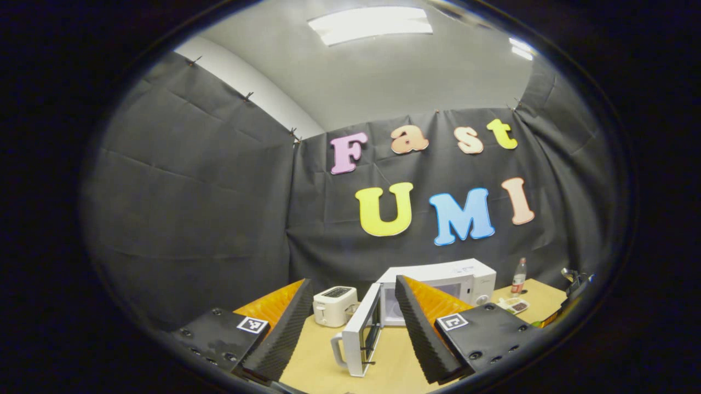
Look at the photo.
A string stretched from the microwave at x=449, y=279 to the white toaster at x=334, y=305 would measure 44.7 cm.
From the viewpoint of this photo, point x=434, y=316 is 7.0 cm away.
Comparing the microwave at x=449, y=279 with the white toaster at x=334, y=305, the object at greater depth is the white toaster.
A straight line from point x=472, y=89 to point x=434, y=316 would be 284.6 cm long.
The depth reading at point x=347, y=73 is 183.7 cm.
